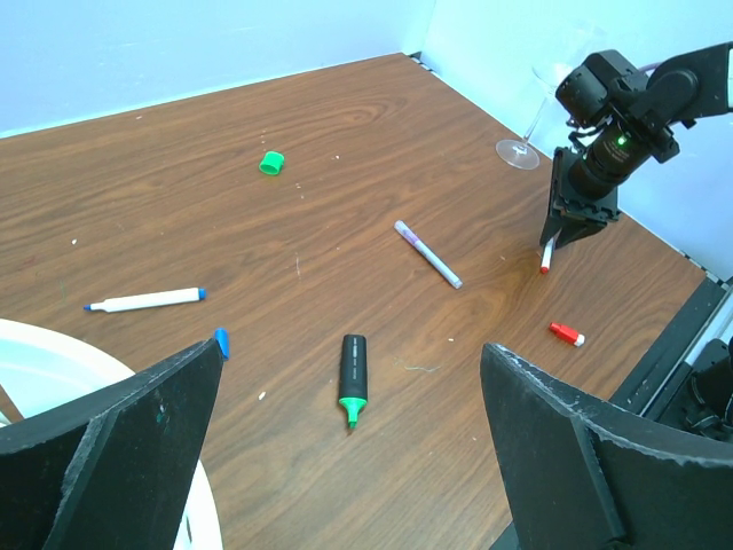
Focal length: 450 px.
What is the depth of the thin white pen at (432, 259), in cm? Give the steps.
Real size ~ 12.1 cm
Endpoints: (395, 222), (459, 286)
Size in the image = sqrt((459 - 395)**2 + (286 - 222)**2) = 91 px
Distance from the camera = focal length * real size / size in the image = 450 * 12.1 / 91 = 59.8 cm
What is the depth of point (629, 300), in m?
0.605
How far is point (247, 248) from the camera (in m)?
0.523
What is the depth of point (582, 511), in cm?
7.8
